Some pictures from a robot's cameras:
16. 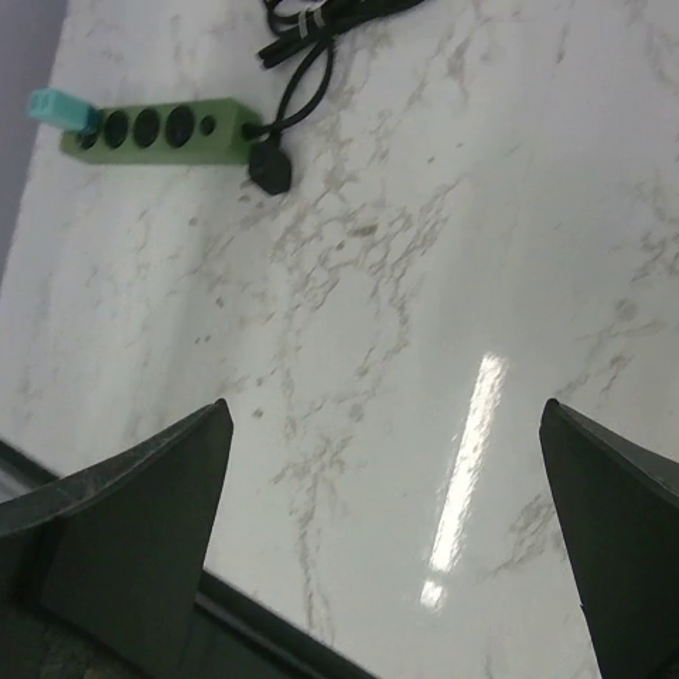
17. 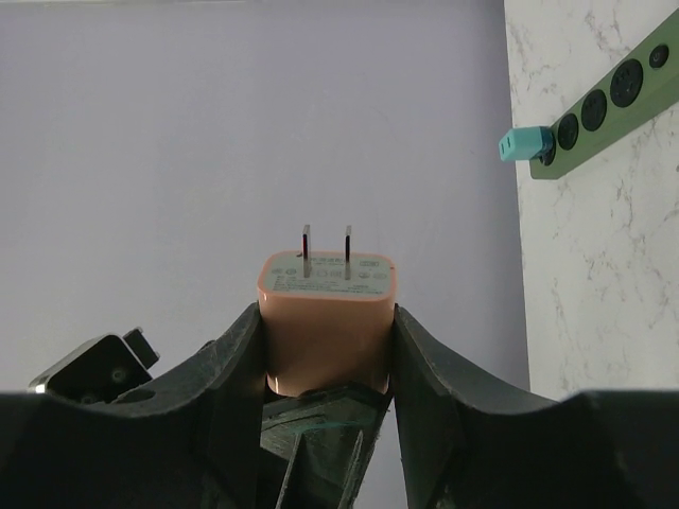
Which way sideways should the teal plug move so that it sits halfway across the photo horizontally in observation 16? Right.
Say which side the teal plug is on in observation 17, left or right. Right.
